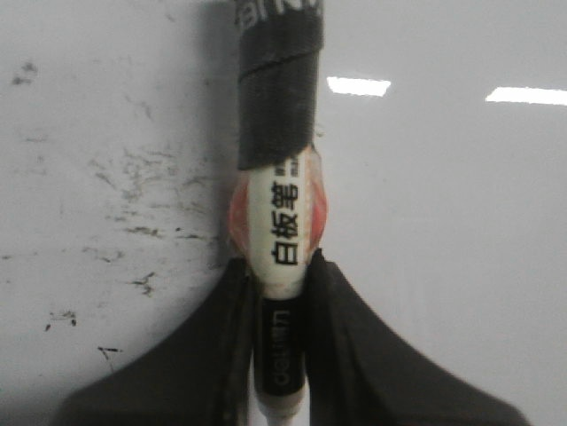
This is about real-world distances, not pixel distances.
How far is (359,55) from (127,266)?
3.54 inches

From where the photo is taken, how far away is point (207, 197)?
4.95 inches

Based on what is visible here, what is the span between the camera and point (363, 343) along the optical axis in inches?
3.16

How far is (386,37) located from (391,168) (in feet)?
0.124

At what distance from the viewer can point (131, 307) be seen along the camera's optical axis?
0.128 m

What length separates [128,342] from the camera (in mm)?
130

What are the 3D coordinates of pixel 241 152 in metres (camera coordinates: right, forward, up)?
(-0.011, 0.110, 0.010)

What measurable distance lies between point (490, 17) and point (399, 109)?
37mm

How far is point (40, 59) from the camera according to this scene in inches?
4.36

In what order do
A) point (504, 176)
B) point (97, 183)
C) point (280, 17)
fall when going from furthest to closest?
point (504, 176), point (97, 183), point (280, 17)

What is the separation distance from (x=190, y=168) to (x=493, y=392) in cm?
13.4

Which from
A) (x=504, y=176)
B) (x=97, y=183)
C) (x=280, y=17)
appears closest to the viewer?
(x=280, y=17)

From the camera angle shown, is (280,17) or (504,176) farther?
(504,176)

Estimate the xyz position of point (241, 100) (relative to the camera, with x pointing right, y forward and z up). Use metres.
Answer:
(-0.011, 0.108, 0.023)

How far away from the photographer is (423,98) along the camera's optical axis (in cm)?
13.1

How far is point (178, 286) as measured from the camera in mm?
130

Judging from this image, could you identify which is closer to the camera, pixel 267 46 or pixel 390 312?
pixel 267 46

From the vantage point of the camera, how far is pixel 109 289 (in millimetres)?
126

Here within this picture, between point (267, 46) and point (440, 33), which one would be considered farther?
point (440, 33)

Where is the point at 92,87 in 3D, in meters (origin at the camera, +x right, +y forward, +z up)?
(-0.050, 0.114, 0.028)

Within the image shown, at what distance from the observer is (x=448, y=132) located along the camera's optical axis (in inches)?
5.29

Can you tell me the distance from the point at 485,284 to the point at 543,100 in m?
0.062

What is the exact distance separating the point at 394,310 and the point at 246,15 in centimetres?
10.1
